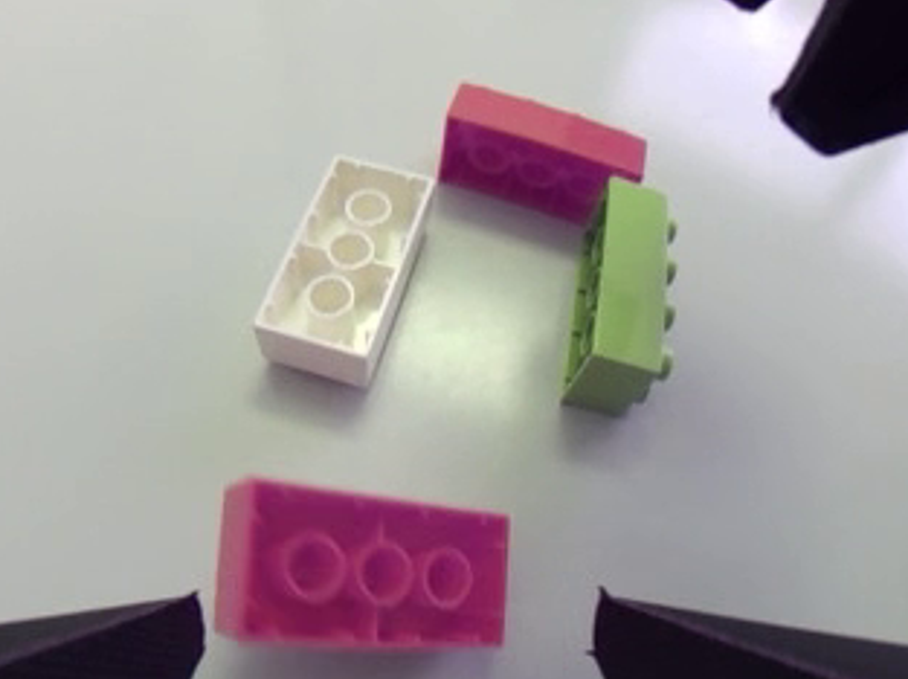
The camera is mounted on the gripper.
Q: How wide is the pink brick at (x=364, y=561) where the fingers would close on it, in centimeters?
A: The pink brick at (x=364, y=561) has a width of 3.1 centimeters.
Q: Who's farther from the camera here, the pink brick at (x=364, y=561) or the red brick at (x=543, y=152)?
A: Depth comparison of the pink brick at (x=364, y=561) and the red brick at (x=543, y=152): the farther is the red brick.
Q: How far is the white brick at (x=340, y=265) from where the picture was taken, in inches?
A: The white brick at (x=340, y=265) has a depth from the camera of 6.9 inches.
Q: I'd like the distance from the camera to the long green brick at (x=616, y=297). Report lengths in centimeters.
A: The long green brick at (x=616, y=297) is at a depth of 16.3 centimeters.
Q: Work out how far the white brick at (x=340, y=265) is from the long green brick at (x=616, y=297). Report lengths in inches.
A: The straight-line distance between the white brick at (x=340, y=265) and the long green brick at (x=616, y=297) is 2.9 inches.
